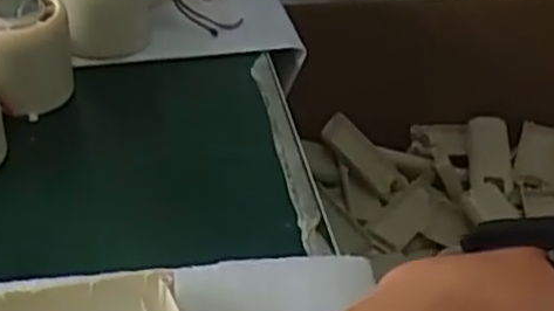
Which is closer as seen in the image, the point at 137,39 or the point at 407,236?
the point at 137,39

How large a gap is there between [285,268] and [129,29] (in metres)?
0.240

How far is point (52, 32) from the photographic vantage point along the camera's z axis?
1.401 ft

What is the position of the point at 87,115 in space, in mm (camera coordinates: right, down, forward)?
(-110, -23, 467)

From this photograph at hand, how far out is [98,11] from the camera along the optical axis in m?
0.480

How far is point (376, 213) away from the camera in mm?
839

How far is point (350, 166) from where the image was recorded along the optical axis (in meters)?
0.830

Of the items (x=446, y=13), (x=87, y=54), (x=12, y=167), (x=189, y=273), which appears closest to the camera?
(x=189, y=273)

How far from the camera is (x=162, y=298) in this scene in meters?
0.287

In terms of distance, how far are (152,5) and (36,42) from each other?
0.126m

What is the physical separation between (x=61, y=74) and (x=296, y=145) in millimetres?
138

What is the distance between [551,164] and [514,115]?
2.64 inches

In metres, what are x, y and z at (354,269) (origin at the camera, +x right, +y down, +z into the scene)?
(0.030, 0.045, 0.318)

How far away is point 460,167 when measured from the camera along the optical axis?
2.785ft

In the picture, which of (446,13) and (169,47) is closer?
(169,47)

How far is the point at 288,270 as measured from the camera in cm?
31.4

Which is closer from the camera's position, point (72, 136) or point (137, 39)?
point (72, 136)

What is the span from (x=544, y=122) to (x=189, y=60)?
0.518 metres

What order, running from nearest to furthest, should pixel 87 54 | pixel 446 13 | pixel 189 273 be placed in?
pixel 189 273, pixel 87 54, pixel 446 13

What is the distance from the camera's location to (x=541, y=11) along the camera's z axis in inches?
31.05

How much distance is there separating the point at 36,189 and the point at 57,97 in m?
0.061

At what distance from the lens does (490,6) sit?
2.555ft

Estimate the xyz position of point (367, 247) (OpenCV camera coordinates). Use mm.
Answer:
(86, 88, 776)
